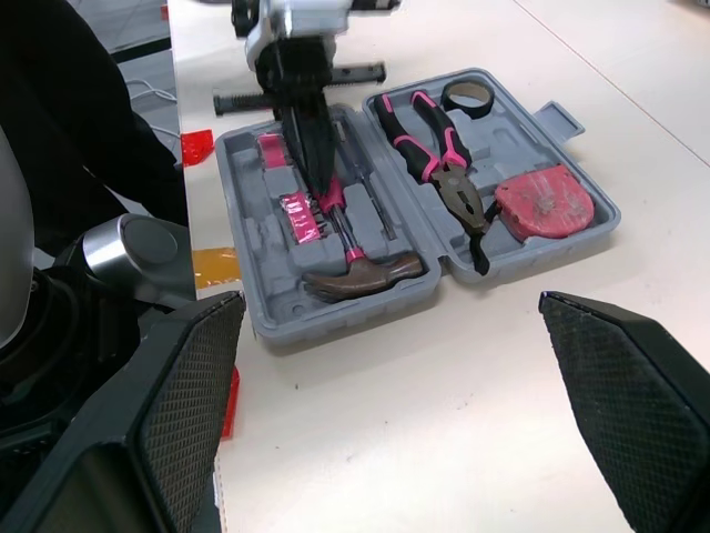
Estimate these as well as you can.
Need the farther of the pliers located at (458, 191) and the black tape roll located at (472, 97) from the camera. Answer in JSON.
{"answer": "black tape roll"}
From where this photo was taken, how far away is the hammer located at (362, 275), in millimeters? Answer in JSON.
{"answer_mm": 264}
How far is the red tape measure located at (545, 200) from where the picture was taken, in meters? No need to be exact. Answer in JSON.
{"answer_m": 0.28}
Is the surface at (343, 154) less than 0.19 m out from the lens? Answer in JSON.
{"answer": false}
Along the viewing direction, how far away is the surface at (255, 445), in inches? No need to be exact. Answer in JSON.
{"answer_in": 9}
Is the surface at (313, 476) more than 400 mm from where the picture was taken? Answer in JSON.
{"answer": false}
